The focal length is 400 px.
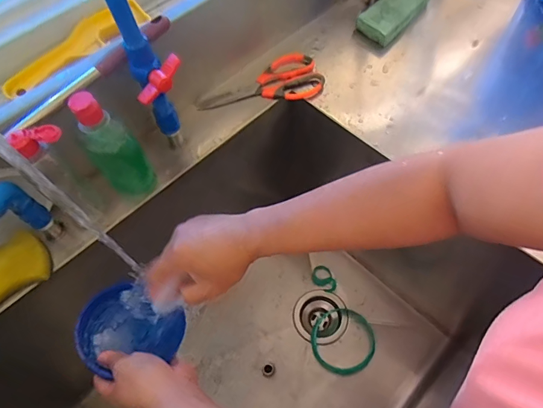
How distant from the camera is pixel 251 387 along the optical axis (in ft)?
2.625

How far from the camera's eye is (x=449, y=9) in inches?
29.33

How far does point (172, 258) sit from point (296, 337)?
0.499 metres

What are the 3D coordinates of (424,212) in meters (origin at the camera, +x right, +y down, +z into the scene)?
(0.137, 0.007, 0.352)

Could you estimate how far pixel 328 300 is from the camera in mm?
874

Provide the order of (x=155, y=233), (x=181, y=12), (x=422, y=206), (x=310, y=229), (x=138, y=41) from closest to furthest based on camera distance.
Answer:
(x=422, y=206) < (x=310, y=229) < (x=138, y=41) < (x=181, y=12) < (x=155, y=233)

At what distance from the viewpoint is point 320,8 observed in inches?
28.66

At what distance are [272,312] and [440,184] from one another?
0.585 meters

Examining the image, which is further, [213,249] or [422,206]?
[213,249]

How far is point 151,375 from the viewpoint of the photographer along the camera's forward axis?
41.6cm

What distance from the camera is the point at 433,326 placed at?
0.820 m

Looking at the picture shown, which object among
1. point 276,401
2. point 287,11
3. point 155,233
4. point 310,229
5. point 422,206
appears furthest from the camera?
point 155,233

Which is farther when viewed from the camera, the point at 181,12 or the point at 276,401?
the point at 276,401

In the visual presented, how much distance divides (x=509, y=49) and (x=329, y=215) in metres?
0.557

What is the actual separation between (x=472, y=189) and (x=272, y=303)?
606 mm

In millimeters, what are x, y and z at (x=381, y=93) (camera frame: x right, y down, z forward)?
(176, -176, 635)

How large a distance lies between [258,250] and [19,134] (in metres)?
0.273

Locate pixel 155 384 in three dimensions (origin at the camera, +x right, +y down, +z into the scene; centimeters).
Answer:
(-11.7, 18.3, 40.7)

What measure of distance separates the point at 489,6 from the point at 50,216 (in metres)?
0.822

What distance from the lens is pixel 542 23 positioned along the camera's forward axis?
734 mm

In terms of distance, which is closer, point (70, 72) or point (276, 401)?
point (70, 72)

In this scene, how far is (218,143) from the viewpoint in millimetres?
597

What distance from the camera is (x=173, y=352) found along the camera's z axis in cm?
49.6
